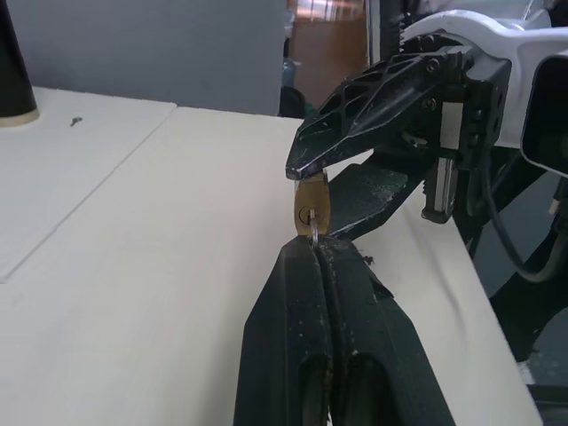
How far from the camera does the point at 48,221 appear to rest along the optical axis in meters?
0.341

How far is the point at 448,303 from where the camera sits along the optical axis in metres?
0.279

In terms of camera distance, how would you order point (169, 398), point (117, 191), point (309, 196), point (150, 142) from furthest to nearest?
point (150, 142), point (117, 191), point (169, 398), point (309, 196)

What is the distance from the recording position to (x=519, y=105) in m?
0.141

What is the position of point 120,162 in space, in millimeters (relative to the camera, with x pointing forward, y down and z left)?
(442, -69, 207)

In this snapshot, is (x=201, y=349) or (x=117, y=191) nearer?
(x=201, y=349)

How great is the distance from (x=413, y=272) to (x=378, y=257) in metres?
0.032

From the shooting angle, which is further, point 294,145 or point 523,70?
point 523,70

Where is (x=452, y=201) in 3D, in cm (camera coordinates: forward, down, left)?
(16.5, -0.7, -8.0)

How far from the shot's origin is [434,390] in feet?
0.184

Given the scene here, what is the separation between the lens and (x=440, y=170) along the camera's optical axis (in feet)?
0.503

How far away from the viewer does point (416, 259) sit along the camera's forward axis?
0.318 m

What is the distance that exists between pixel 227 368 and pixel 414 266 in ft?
0.596

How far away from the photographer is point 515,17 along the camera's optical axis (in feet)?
0.547

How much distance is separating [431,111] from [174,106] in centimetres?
57.4

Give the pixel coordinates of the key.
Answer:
(313,232)

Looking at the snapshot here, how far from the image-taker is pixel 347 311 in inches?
2.53

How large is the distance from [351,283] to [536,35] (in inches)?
5.12
